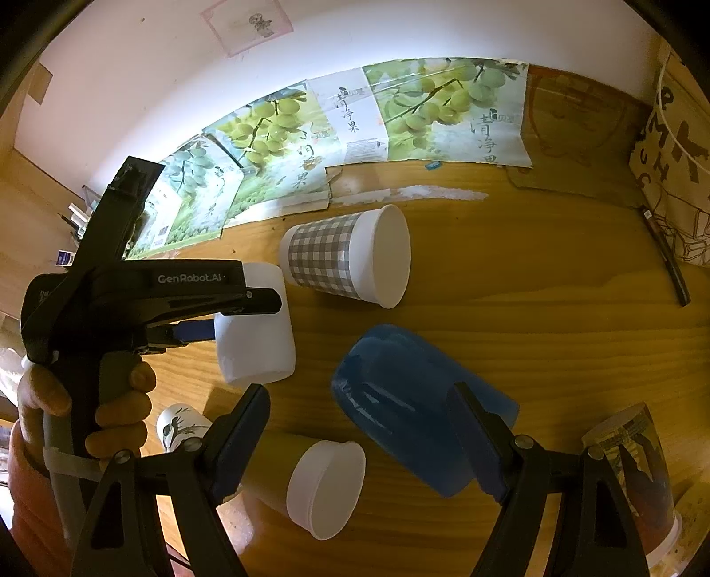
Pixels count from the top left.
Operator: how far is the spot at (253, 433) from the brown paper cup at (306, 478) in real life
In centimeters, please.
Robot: 5.5cm
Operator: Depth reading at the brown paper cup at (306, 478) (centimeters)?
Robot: 12.8cm
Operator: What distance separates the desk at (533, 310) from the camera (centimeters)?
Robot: 17.6cm
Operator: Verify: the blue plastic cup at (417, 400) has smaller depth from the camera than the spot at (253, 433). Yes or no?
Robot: no
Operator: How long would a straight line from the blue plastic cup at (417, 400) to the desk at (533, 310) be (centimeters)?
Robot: 11.9cm
